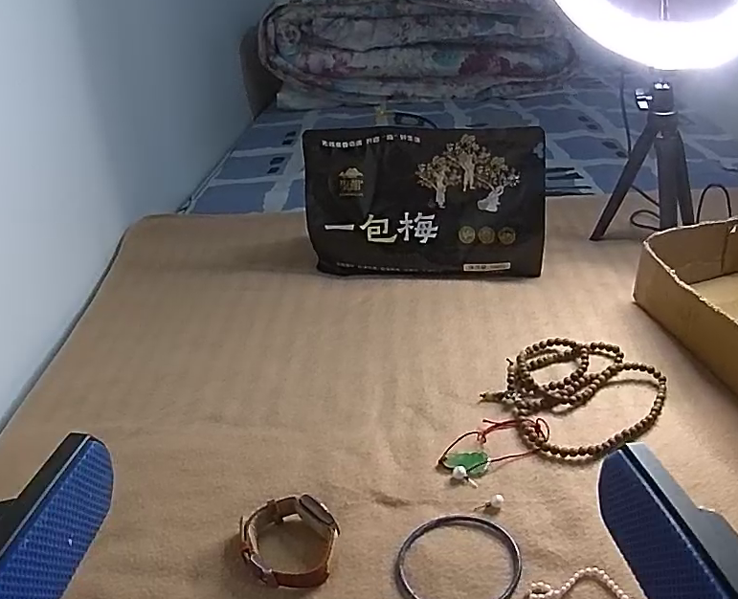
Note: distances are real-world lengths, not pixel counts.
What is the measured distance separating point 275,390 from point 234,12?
3.203 feet

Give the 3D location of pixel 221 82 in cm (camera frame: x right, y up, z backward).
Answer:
(-28.3, 41.7, -105.8)

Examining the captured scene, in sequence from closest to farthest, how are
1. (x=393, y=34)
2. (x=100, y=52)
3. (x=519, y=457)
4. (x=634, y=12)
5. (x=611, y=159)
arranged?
(x=519, y=457) → (x=634, y=12) → (x=100, y=52) → (x=611, y=159) → (x=393, y=34)

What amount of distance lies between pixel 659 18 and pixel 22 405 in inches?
26.41

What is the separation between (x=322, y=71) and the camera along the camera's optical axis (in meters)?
1.209

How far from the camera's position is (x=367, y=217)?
58.1 centimetres

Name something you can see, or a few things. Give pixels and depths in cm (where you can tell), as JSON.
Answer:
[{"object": "long brown bead necklace", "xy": [583, 386]}, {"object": "brown-strap watch", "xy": [288, 541], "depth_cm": 33.9}, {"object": "folded quilt", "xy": [415, 32], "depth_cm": 118.1}, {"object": "dark bangle", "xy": [456, 567]}, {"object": "tan blanket", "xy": [205, 362], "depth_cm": 49.2}, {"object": "black snack bag", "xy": [425, 216], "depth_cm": 57.3}]

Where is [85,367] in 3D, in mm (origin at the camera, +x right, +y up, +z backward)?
(-256, -64, -490)

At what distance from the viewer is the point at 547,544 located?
0.319m

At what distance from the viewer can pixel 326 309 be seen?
1.813ft

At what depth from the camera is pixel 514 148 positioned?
532mm

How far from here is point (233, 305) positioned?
0.569 metres

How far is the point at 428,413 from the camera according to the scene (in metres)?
0.427

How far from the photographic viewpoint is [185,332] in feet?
1.739

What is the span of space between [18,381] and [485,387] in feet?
1.351

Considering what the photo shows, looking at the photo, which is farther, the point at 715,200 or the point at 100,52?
the point at 715,200

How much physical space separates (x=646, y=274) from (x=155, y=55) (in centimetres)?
71.2

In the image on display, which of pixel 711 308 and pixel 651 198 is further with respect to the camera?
pixel 651 198
